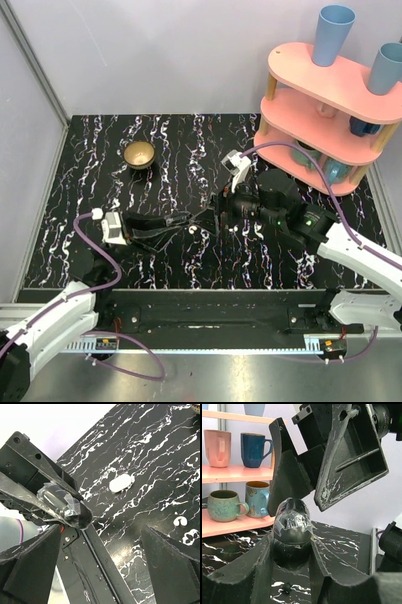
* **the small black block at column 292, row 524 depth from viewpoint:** 11.2 centimetres.
